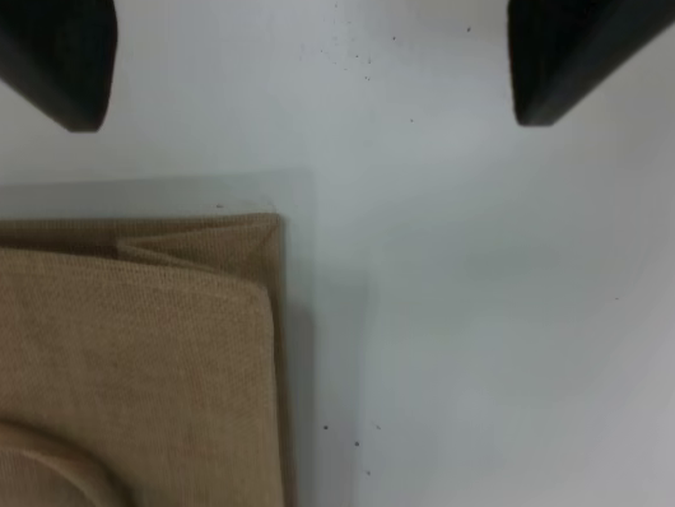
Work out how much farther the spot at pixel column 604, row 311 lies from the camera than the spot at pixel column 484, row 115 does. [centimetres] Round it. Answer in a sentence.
Seen from the camera, the spot at pixel column 604, row 311 lies further off than the spot at pixel column 484, row 115 by about 6 centimeters.
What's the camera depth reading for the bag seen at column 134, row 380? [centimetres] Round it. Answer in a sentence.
From where the picture was taken, the bag seen at column 134, row 380 is about 38 centimeters away.
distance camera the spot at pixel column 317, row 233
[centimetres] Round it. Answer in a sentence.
The range from the camera to the spot at pixel column 317, row 233 is 40 centimeters.
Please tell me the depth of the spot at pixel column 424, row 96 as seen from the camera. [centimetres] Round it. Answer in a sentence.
The estimated depth of the spot at pixel column 424, row 96 from the camera is 37 centimeters.
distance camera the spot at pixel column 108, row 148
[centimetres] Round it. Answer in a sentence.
The spot at pixel column 108, row 148 appears at a camera distance of 38 centimeters.
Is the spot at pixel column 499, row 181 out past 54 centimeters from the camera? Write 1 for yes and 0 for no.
0
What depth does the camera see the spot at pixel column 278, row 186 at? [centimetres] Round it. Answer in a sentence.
The distance between the camera and the spot at pixel column 278, row 186 comes out to 39 centimeters.
